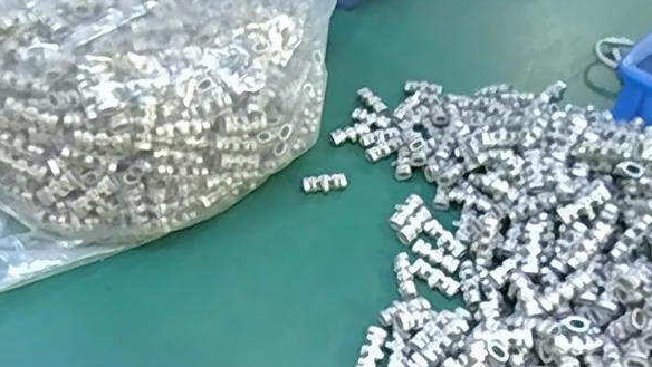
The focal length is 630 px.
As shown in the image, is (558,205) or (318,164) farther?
(318,164)

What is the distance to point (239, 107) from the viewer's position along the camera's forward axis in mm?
369

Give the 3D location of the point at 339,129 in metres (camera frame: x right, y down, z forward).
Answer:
(0.010, -0.040, 0.469)

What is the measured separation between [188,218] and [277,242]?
0.188 ft

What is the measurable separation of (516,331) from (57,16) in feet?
1.002

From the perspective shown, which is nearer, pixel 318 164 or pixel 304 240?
pixel 304 240

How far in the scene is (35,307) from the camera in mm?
351

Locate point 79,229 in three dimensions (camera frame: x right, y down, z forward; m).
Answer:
(-0.145, 0.027, 0.370)

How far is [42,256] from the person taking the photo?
14.41 inches

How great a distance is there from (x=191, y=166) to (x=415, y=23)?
31.9 centimetres

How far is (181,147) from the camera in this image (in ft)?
1.176

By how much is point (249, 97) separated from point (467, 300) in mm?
175

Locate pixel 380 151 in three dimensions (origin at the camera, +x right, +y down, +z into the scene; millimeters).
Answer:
(39, -24, 459)

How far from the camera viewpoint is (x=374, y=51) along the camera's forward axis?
1.842 ft

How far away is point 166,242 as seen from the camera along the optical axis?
39.3 cm

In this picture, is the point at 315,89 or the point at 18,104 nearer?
the point at 18,104

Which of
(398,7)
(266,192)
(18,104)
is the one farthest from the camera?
(398,7)

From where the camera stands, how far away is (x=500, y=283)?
1.217ft

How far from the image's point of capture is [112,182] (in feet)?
1.170

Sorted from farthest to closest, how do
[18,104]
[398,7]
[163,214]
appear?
[398,7] → [163,214] → [18,104]

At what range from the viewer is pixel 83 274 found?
37.0 centimetres

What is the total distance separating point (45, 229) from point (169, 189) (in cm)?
7.9

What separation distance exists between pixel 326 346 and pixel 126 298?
4.62 inches
